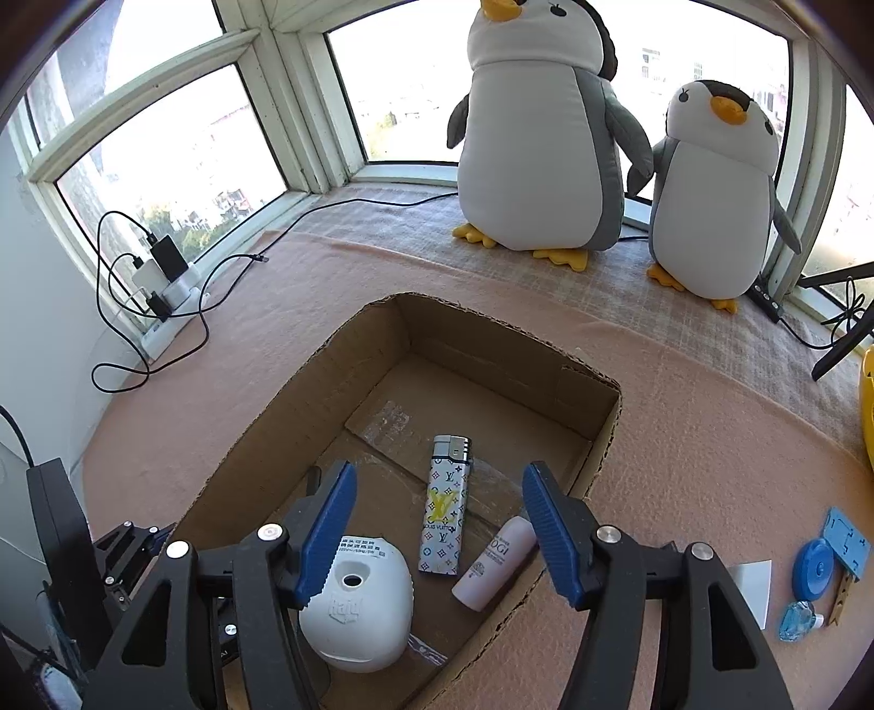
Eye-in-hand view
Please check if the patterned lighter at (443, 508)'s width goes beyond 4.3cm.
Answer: No
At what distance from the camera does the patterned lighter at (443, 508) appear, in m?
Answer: 0.180m
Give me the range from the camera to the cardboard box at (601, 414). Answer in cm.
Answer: 17.1cm
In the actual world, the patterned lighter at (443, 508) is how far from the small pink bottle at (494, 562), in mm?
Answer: 43mm
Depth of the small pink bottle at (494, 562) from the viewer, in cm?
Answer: 15.2cm
